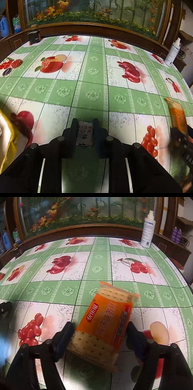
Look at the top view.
the small white packet at (84, 135) distance from lens:
10.9 centimetres
3D dist the fruit-print tablecloth at (92, 82) to the small white packet at (84, 135):
10.1 centimetres
real distance the spot at (117, 140) to the spot at (87, 65):
18.1 centimetres
more remote of the fruit-print tablecloth at (92, 82) and the spot at (116, 137):
The fruit-print tablecloth at (92, 82)
